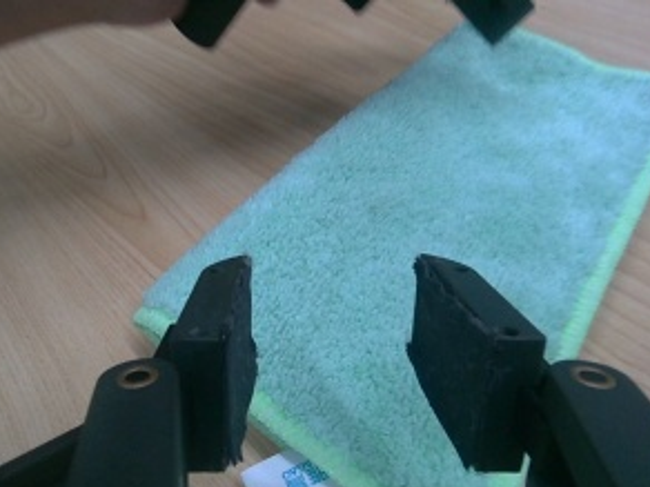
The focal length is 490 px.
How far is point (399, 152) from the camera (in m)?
0.222
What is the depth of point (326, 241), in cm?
19.2
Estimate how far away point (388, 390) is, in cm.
15.6
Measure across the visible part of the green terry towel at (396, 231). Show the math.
True size ~ 13.2 cm
Opposite edges: (278, 176), (589, 321)
Size in pixels = sqrt((589 - 278)**2 + (321 - 176)**2) = 343 px
